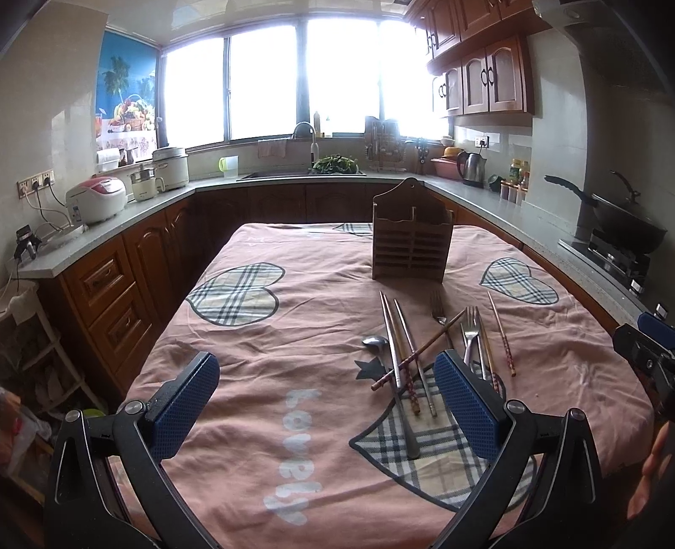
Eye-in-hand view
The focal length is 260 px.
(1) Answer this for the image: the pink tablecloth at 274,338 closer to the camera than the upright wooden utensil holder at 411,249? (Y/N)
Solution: Y
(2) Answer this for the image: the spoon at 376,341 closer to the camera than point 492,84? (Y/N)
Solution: Y
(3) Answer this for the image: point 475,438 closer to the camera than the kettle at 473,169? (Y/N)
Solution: Y
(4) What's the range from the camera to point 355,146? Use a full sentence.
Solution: The distance from the camera to point 355,146 is 183.2 cm.
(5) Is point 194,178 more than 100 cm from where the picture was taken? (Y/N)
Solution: Y
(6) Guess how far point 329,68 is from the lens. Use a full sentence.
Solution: Point 329,68 is at a depth of 169.6 cm.
